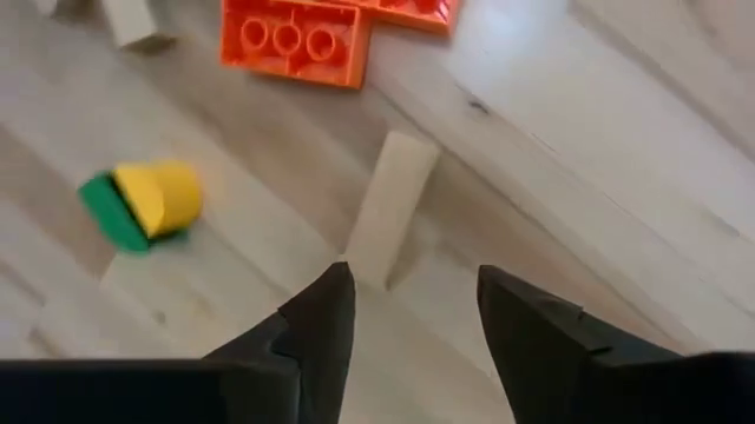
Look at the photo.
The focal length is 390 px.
If the image were flipped left-to-right, on which side of the yellow block seen at (158, 184) would the plain tan wooden block seen at (407, 159) be, right or left?
=> left
If this image were projected onto a thin translucent screen, which side of the yellow block seen at (158, 184) would the plain tan wooden block seen at (407, 159) seem to be on, right or left, to someone standing behind the screen?
=> left
